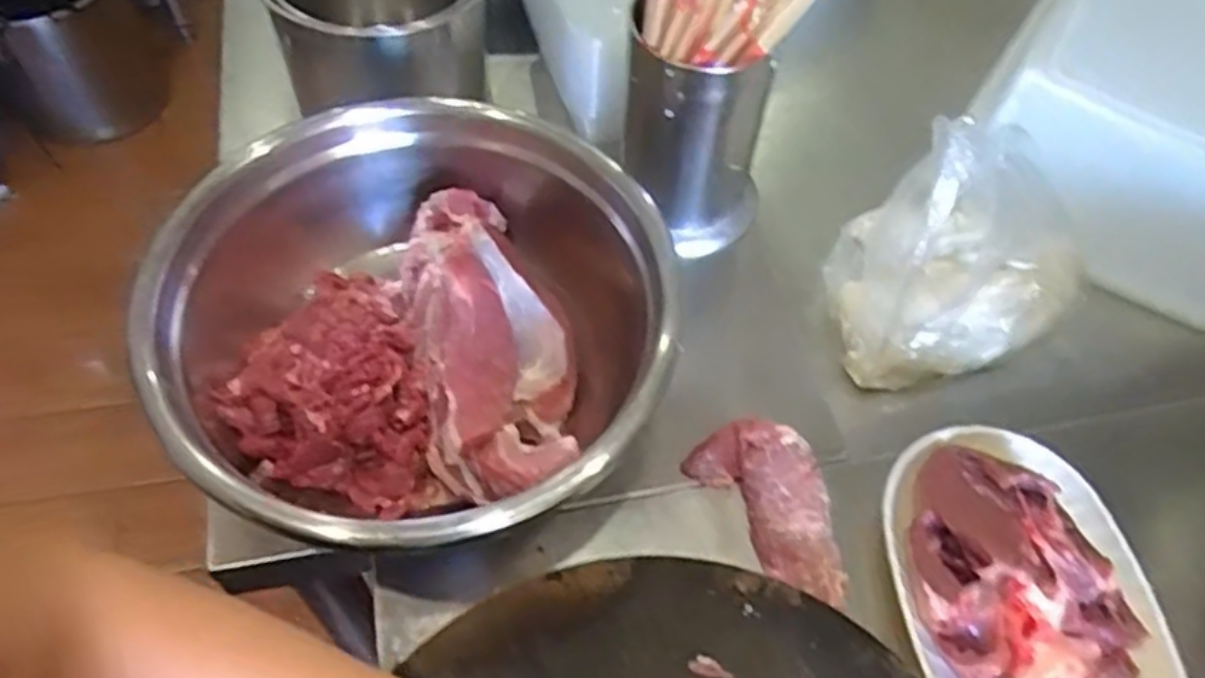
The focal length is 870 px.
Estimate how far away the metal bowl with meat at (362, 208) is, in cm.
49.8
